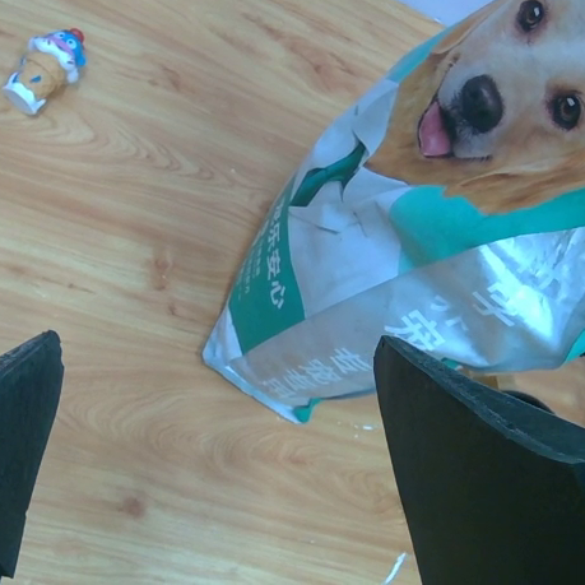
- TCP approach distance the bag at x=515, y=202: 6.5 centimetres.
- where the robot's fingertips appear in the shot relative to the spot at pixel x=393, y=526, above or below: Above.
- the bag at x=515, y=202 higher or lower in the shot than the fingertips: Higher.
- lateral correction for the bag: 10.5 centimetres to the right.
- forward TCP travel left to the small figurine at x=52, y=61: 30.6 centimetres.
